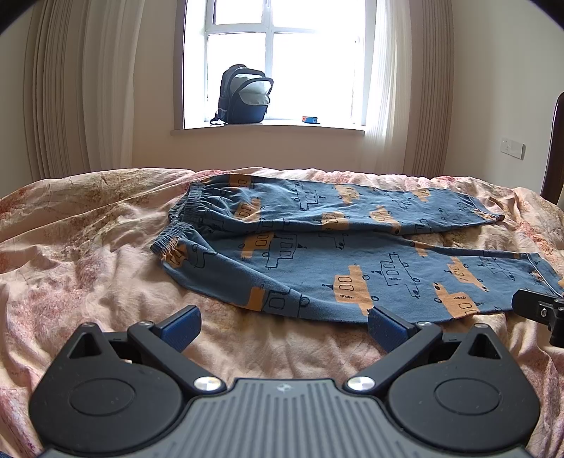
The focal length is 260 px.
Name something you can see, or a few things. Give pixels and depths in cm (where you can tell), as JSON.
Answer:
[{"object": "bed", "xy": [88, 246], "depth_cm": 33.7}, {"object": "dark backpack", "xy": [243, 94], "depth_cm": 155.5}, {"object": "window sill", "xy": [267, 131]}, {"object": "pants", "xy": [317, 254], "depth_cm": 37.0}]

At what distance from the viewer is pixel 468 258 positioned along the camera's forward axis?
37.0 cm

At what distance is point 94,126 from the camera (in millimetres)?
1309

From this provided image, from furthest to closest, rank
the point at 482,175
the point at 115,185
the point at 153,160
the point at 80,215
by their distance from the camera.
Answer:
the point at 153,160 > the point at 482,175 > the point at 115,185 > the point at 80,215

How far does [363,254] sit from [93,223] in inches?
18.37

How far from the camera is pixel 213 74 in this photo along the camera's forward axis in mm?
1983

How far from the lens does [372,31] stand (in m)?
1.713

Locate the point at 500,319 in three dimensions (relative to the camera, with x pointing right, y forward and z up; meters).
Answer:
(0.261, 0.227, -0.092)

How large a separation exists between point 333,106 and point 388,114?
89.6 centimetres

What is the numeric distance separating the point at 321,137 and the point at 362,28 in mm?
1371

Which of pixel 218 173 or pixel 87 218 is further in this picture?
pixel 218 173

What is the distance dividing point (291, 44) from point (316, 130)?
3.740 feet

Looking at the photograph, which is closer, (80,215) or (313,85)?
(80,215)

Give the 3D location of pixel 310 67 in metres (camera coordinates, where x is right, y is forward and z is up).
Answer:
(0.234, 2.057, 1.657)

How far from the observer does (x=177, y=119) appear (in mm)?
1510

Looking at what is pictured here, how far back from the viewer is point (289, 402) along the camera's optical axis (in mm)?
53

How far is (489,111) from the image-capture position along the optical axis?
1086 millimetres

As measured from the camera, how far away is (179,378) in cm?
6.1
